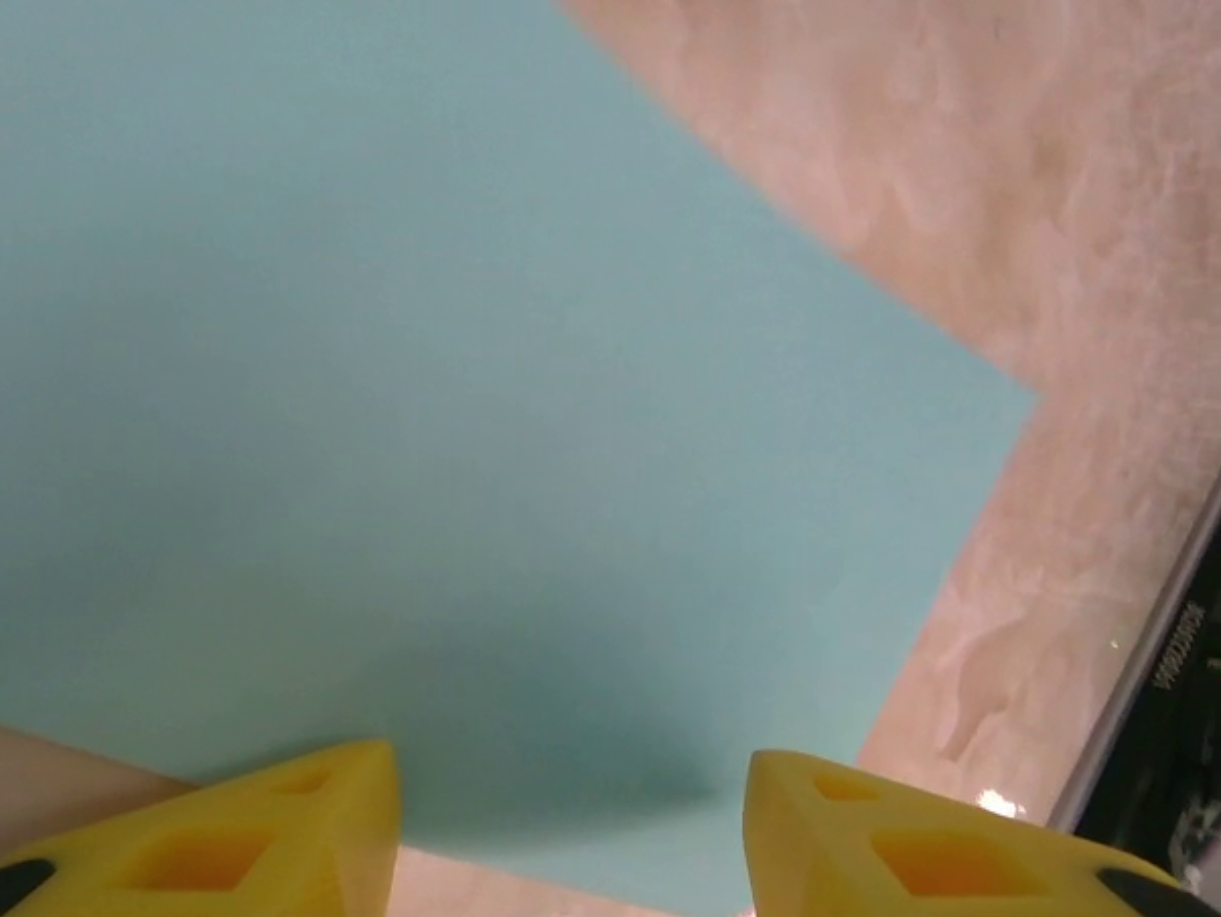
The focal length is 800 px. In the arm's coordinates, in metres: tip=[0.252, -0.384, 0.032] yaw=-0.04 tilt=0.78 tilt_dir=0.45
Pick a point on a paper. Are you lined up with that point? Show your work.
Paper: pixel (388, 394)
Where the gripper would land if lowered straight down: (493, 740)
Error right in the picture: about -0.015 m
Error up in the picture: about 0.045 m
Picture right, in the arm's axes = (cos(yaw), sin(yaw)) = (cos(-0.04), sin(-0.04)) = (0.999, -0.040)
Picture up, in the arm's axes = (-sin(yaw), cos(yaw)) = (0.040, 0.999)
Move = error right * picture right + error up * picture up = -0.015 * (0.999, -0.040) + 0.045 * (0.040, 0.999) = (-0.013, 0.046) m
Target = tip + move = (0.252, -0.384) + (-0.013, 0.046) = (0.239, -0.338) m
Distance to move = sqrt((-0.013)^2 + 0.046^2) = 0.048 m
Lined up (within 0.02 m)? 0.048 >= 0.02, so no
